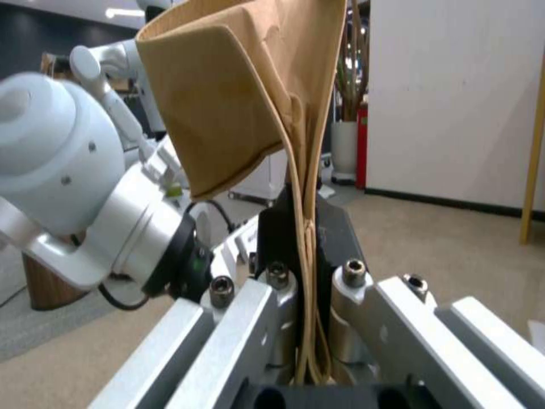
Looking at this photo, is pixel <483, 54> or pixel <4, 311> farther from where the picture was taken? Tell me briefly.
Looks like pixel <483, 54>.
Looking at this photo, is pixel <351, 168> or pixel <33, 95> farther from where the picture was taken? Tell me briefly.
Looks like pixel <351, 168>.
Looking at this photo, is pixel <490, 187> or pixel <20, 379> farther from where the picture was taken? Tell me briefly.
Looks like pixel <490, 187>.
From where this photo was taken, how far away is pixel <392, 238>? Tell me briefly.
The depth is 155 cm.
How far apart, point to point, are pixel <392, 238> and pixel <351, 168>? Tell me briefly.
Estimated: 131 cm.
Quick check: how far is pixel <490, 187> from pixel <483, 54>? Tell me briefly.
63 cm or so.
